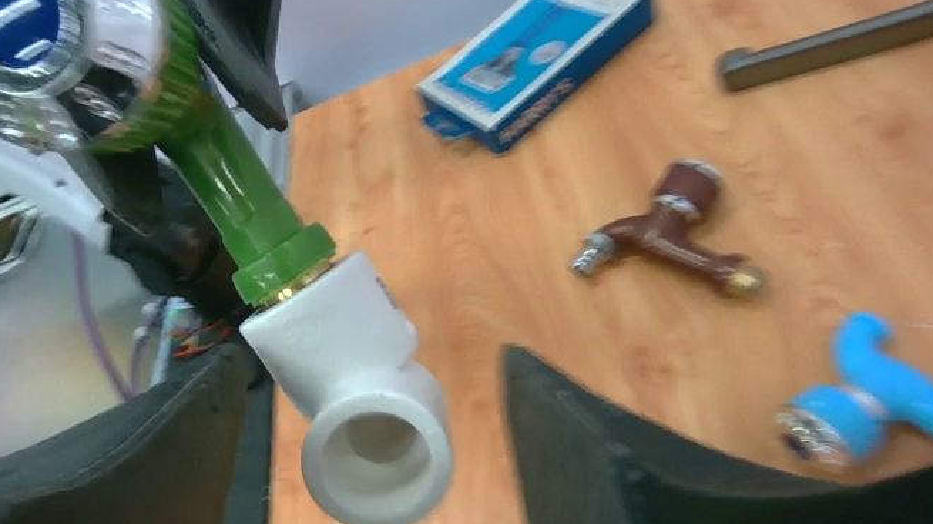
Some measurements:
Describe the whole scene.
A wood-grain tabletop holds a brown faucet, a blue faucet, a blue and white box and a dark bar. In the foreground, a green part is attached to a white pipe fitting, with dark gripper fingers at the bottom edge. Some cables and other blurry items can be seen on the left.
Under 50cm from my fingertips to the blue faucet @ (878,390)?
yes
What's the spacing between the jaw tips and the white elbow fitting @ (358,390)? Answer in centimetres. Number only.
1.4
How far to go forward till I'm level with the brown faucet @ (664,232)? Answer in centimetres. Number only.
19.9
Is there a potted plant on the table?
No, there is no potted plant on it.
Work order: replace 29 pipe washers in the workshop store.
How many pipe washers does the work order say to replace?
29 pipe washers
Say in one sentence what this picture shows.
A close view of a green fitting joined to a white pipe piece, held above a wooden surface with other plumbing parts on it.
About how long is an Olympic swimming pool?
50 metres
